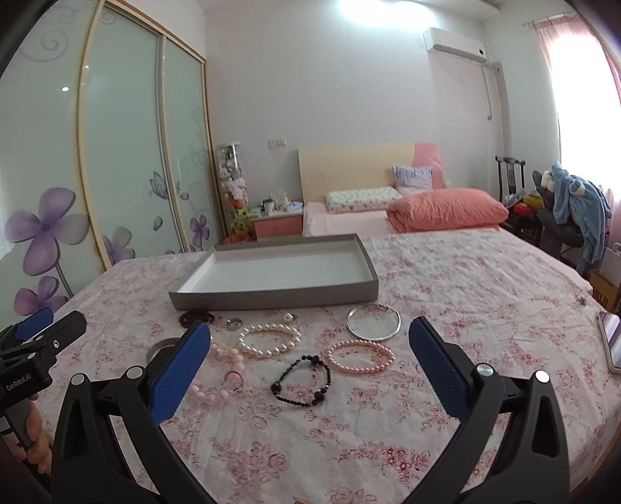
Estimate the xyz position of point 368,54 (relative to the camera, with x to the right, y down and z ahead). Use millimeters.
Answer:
(612, -2056, 1814)

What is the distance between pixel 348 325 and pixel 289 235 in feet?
6.287

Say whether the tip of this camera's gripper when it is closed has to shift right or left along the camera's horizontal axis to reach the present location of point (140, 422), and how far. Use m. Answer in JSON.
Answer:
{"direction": "left", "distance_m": 0.047}

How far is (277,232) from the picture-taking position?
2.163 m

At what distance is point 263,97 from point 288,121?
0.372 m

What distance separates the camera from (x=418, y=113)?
2046 millimetres

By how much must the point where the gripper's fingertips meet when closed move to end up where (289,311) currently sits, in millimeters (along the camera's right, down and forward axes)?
(-30, 47, 201)

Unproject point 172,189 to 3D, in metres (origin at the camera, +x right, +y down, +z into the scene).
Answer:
(-1.000, -0.450, 1.496)

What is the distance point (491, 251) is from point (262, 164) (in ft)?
7.349

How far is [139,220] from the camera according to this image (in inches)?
46.10

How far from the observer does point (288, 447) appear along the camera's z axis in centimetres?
14.7

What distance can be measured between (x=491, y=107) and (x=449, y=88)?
69.9 cm

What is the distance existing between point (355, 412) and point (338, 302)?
16.8 centimetres

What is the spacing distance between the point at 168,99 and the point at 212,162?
3.069 feet

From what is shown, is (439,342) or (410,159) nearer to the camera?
(439,342)

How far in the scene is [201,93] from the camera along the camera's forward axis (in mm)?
1872

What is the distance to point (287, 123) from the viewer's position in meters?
2.130

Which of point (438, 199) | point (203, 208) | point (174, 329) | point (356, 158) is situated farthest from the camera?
point (356, 158)

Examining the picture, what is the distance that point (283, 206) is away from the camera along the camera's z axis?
7.246ft

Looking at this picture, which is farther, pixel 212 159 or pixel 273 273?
pixel 212 159

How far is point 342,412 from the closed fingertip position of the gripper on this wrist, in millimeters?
119

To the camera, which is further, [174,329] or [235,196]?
[235,196]

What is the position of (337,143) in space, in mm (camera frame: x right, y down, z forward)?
(267, -1073, 2203)

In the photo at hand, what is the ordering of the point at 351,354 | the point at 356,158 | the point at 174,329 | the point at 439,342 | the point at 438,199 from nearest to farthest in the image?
the point at 439,342 < the point at 351,354 < the point at 174,329 < the point at 438,199 < the point at 356,158

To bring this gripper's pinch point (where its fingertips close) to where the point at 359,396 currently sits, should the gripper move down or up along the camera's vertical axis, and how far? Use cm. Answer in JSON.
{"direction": "down", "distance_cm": 9.8}

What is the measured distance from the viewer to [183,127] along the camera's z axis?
1612mm

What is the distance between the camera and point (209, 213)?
2.149 m
